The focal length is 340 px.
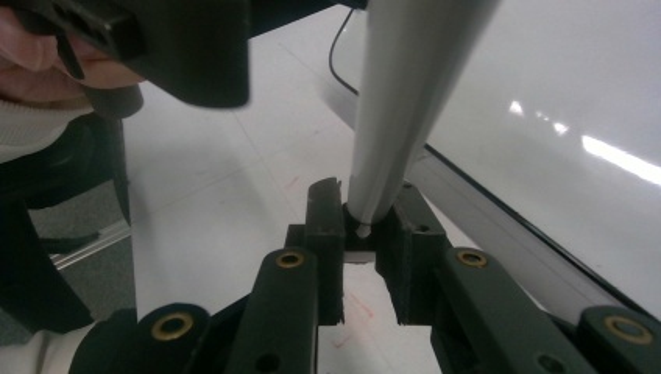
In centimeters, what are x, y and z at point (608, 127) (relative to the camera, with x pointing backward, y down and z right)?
(-13.4, -2.4, 11.1)

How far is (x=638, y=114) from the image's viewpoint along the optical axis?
5.07 inches

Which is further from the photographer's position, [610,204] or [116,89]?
[116,89]

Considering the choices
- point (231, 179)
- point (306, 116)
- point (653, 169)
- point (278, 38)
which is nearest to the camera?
point (653, 169)

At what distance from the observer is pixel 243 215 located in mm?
232

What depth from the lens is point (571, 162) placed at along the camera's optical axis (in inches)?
5.55

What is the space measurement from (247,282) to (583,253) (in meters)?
0.162

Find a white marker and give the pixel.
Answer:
(406, 94)

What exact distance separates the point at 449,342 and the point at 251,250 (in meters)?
0.158

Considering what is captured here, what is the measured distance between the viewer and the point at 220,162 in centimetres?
27.8

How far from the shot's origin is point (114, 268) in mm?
1208

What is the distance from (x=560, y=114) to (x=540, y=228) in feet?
0.168

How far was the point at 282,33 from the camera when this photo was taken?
44.0 cm

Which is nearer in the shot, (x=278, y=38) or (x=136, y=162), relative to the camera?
(x=136, y=162)

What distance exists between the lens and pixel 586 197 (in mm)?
134

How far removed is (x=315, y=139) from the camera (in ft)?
0.896

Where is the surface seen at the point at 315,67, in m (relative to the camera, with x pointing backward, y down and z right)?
(-0.358, -0.126, -0.015)

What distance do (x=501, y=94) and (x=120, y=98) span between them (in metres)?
0.187
